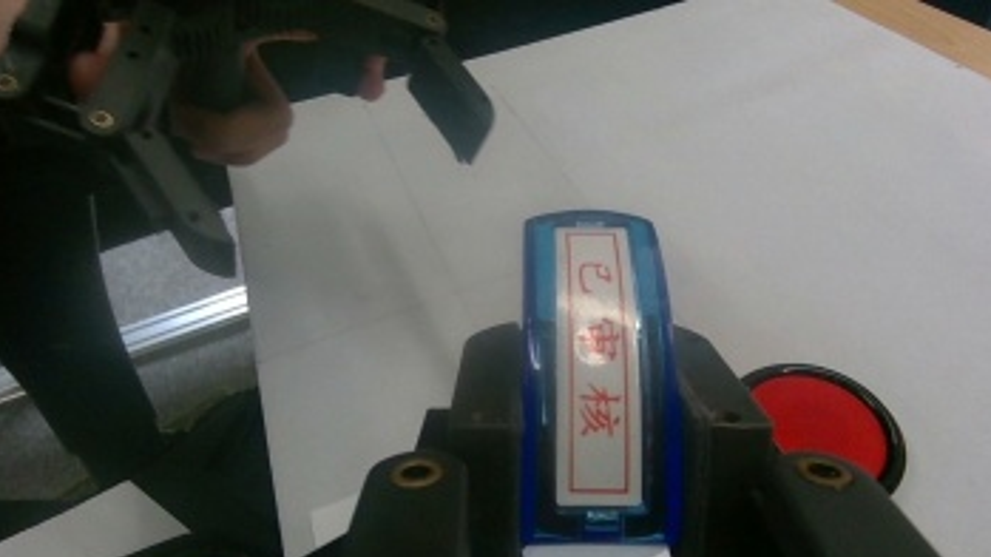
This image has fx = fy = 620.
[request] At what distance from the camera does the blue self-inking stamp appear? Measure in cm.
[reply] 8.9 centimetres
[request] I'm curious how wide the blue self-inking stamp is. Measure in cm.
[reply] 2.1 centimetres
